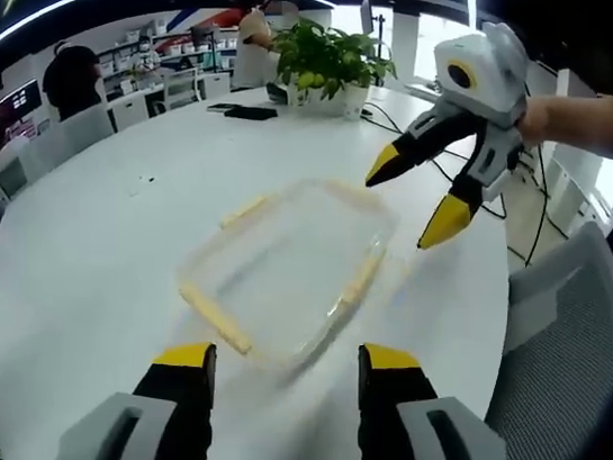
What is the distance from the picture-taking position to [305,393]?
6.01 inches

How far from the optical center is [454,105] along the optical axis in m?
0.172

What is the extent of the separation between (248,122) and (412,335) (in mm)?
638

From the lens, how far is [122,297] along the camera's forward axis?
19.1cm

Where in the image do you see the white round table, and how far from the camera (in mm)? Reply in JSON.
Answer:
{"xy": [100, 240], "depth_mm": 246}

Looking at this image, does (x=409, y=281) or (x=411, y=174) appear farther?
(x=411, y=174)

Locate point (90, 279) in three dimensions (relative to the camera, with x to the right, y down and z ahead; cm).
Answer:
(-26.4, 5.9, 19.7)

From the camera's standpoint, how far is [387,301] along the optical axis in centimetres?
22.1

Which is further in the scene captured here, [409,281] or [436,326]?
[409,281]

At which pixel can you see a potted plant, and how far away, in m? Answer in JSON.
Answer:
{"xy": [325, 65], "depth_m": 0.566}

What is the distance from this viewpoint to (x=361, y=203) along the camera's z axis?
342 millimetres

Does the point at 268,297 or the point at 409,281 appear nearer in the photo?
the point at 268,297

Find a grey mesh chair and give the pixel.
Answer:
(561, 341)

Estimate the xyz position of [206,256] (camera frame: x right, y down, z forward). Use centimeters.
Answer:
(-11.0, 3.0, 24.6)

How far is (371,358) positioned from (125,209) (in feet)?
1.277

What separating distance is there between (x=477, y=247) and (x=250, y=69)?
159.6cm

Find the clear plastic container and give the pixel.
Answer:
(291, 262)

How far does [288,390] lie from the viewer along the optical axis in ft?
0.502

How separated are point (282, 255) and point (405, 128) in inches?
26.03

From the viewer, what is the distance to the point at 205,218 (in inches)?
11.53

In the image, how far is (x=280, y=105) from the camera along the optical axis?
0.782m
